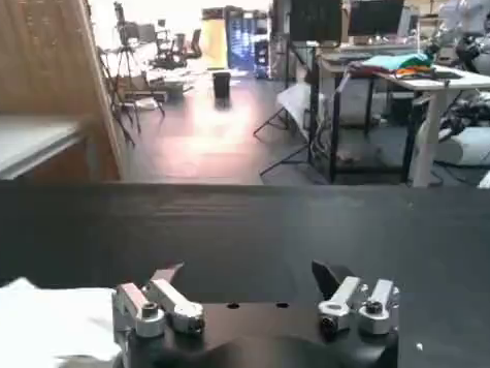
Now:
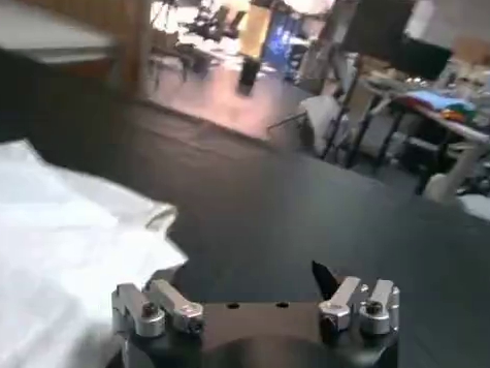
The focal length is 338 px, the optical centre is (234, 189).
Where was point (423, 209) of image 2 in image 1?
[358, 201]
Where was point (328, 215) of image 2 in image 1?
[269, 242]
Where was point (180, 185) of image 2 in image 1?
[144, 261]
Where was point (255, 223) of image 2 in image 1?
[206, 274]
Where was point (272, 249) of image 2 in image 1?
[220, 293]
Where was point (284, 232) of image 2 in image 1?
[230, 273]
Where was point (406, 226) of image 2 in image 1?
[340, 226]
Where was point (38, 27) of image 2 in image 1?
[11, 140]
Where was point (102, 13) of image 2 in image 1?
[63, 100]
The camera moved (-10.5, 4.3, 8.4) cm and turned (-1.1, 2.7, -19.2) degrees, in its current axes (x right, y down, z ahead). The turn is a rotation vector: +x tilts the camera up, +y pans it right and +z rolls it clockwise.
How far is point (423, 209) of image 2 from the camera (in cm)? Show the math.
In image 1: (358, 201)
Lens distortion: small
Corrected for the turn = (358, 201) rotated by (1.1, -2.7, 19.2) degrees = (331, 231)
Parallax in x = 331 - 423 = -92 px
Pixels from centre = 331 - 234 = 97 px
Depth = (focal length · move right - pixels from centre · move ahead) / parallax = (338 · (-10.5) - 97 · 8.4) / (-92) = (-3549 - 814.8) / (-92) = -4363.8 / (-92) = 47.4 cm
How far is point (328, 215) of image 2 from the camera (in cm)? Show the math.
In image 1: (269, 242)
Lens distortion: small
Corrected for the turn = (269, 242) rotated by (1.1, -2.7, 19.2) degrees = (235, 241)
Parallax in x = 235 - 328 = -93 px
Pixels from centre = 235 - 234 = 1 px
Depth = (focal length · move right - pixels from centre · move ahead) / parallax = (338 · (-10.5) - 1 · 8.4) / (-93) = (-3549 - 8.4) / (-93) = -3557.4 / (-93) = 38.3 cm
